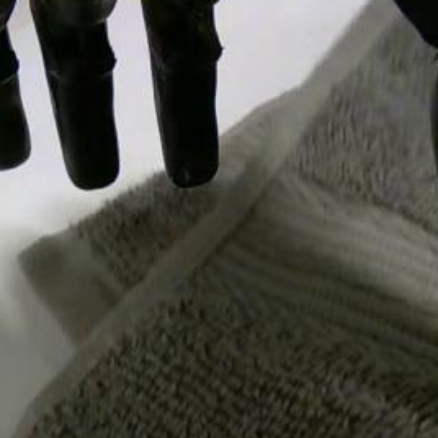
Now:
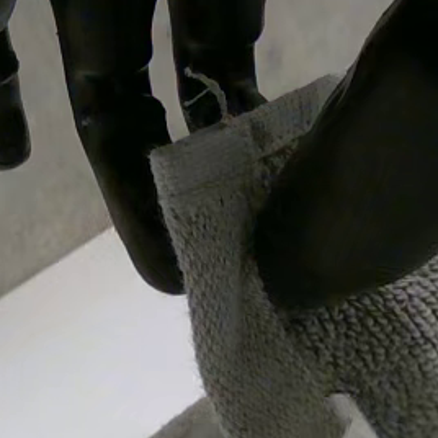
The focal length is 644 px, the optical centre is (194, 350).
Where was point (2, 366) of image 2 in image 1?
out of view
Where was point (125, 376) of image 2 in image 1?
out of view
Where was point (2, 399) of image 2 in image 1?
out of view
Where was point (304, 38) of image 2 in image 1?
out of view
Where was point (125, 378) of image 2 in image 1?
out of view
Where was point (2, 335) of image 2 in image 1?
out of view
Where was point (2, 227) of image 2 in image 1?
out of view
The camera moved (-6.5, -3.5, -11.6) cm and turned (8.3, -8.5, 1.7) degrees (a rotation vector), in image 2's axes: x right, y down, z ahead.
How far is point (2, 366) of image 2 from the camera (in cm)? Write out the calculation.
Match in image 1: out of view, so can't triangulate
Estimated depth ≈ 52.2 cm
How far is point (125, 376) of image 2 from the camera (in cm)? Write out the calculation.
Match in image 1: out of view, so can't triangulate
Estimated depth ≈ 42.0 cm
